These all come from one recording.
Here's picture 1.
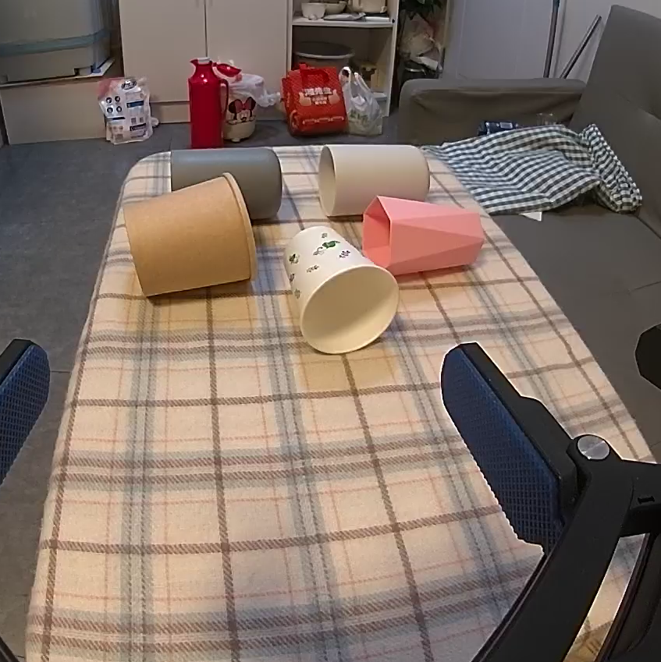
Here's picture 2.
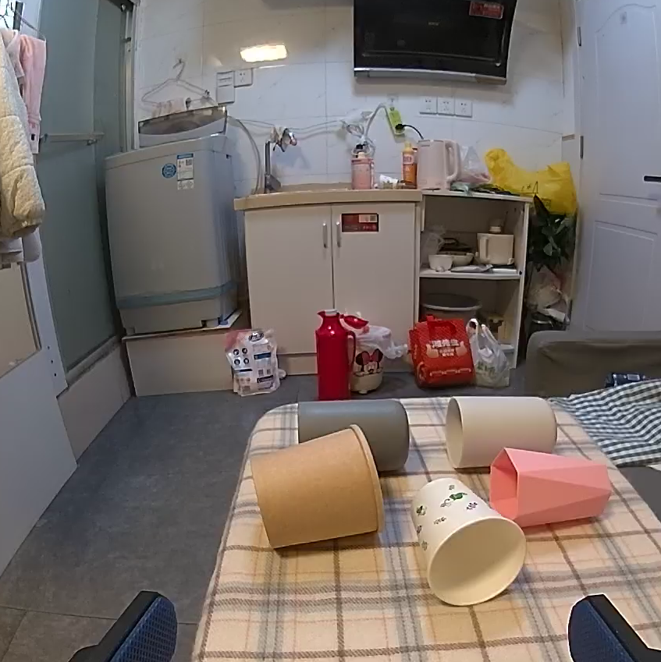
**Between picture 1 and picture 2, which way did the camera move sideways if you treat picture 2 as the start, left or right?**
Right

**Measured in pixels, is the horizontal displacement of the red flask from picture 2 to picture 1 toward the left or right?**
Left

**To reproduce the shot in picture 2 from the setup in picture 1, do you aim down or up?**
Up

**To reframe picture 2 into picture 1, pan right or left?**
Right

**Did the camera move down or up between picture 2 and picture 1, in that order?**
Down

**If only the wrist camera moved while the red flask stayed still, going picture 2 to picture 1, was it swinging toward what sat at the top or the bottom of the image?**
The bottom

